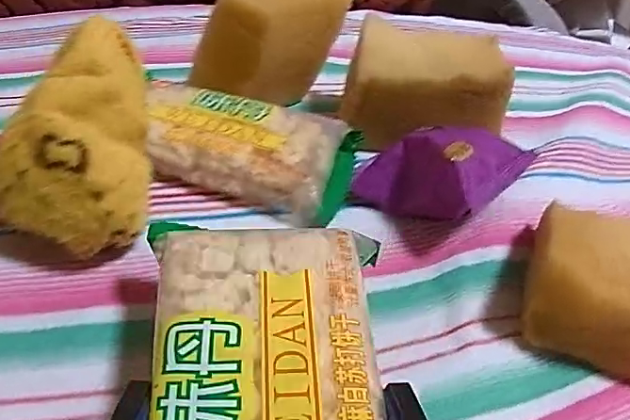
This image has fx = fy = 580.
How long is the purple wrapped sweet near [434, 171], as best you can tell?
6.2 cm
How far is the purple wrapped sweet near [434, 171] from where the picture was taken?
20.5 cm
